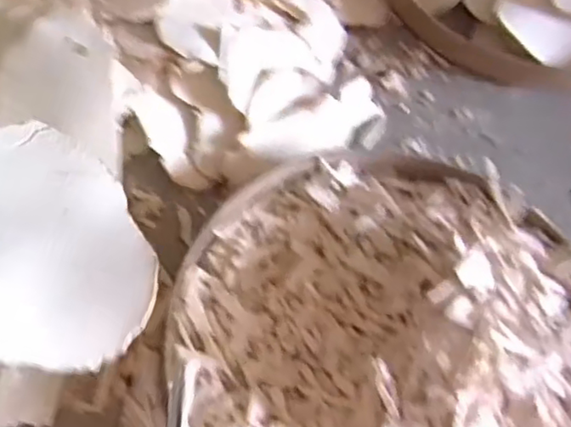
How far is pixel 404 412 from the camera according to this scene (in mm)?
396

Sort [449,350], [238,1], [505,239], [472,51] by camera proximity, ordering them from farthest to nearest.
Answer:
[472,51] > [238,1] > [505,239] > [449,350]

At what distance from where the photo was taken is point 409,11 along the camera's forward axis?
0.60m

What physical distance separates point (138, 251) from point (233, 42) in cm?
23.8

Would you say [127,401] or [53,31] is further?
[53,31]

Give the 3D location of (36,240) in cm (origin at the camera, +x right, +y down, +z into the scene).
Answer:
(-12.9, 1.4, 31.8)

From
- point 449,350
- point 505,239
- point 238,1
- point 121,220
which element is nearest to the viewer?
point 121,220

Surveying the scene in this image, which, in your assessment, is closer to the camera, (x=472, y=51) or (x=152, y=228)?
(x=152, y=228)

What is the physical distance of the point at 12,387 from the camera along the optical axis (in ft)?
1.30

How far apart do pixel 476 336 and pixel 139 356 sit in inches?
8.48

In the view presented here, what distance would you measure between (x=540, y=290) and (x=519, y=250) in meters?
0.03

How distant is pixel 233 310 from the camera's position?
0.44m

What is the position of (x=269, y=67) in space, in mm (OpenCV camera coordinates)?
(-14, -121, 521)

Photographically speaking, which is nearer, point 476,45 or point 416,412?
point 416,412

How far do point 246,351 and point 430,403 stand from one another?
0.12 m

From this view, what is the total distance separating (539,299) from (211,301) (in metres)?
0.22

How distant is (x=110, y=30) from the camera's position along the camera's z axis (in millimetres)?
487

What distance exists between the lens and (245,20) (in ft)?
1.74

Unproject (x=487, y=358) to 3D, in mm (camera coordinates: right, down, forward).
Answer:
(120, 87, 398)

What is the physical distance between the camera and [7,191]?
329mm

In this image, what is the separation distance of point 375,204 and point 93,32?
25.6 centimetres

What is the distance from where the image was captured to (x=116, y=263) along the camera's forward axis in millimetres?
317

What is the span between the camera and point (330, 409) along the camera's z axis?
1.343ft
